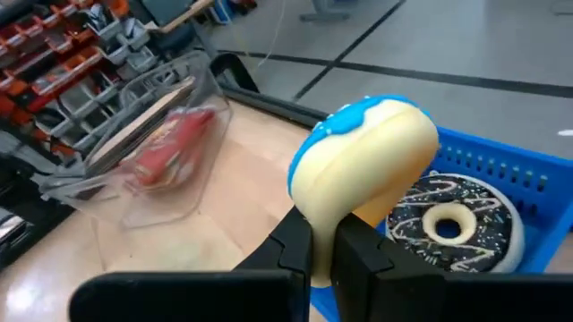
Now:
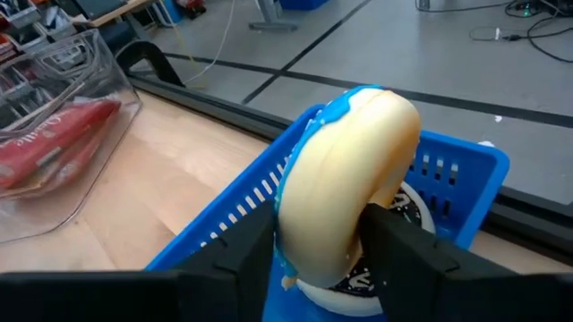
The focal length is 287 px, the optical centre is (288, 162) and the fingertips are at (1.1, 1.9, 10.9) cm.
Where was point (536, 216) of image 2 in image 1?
out of view
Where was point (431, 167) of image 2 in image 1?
[521, 176]
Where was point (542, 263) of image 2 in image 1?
out of view
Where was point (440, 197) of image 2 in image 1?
[528, 201]
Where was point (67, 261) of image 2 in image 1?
[200, 245]
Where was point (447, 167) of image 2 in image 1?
[536, 176]
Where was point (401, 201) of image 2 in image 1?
[493, 204]
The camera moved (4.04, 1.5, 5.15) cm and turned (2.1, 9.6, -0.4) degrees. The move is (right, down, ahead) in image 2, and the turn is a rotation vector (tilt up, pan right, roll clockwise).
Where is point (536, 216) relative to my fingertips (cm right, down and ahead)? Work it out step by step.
Match in image 1: out of view, so can't triangulate
Depth ≈ 14.6 cm
Right of the camera ≈ 12.9 cm
Down from the camera ≈ 2.8 cm
From the fingertips = (right, down, depth) - fingertips = (12.9, 2.8, 14.6) - (1.1, 1.9, 10.9) = (11.8, 0.9, 3.7) cm
Between the fingers? no
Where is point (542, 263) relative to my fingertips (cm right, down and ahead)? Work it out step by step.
Match in image 1: out of view, so can't triangulate
Depth ≈ 13.9 cm
Right of the camera ≈ 12.5 cm
Down from the camera ≈ 5.0 cm
From the fingertips = (right, down, depth) - fingertips = (12.5, 5.0, 13.9) - (1.1, 1.9, 10.9) = (11.4, 3.1, 3.0) cm
Between the fingers? no
